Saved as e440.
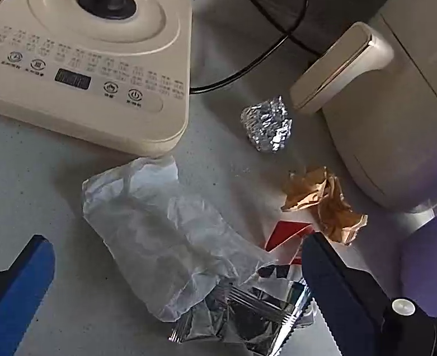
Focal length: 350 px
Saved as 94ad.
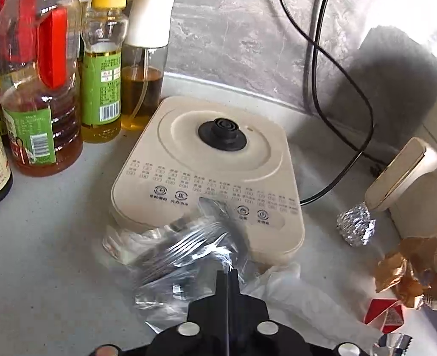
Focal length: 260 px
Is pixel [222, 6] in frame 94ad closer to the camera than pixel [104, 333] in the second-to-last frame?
Nope.
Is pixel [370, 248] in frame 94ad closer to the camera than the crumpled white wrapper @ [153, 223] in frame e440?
Nope.
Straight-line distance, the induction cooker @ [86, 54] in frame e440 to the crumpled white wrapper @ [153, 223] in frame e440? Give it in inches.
5.2 inches.
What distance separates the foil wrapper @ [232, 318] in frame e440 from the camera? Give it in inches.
6.8 inches.
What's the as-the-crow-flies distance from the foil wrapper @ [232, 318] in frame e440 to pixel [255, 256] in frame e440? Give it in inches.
1.4 inches.
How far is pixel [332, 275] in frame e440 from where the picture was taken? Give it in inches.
3.8 inches.
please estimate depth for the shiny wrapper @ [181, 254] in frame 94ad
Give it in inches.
6.1 inches.
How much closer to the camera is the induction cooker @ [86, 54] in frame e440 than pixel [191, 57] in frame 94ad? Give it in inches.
4.1 inches.
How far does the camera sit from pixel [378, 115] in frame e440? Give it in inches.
12.2 inches.
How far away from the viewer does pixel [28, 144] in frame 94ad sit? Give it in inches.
7.5 inches.
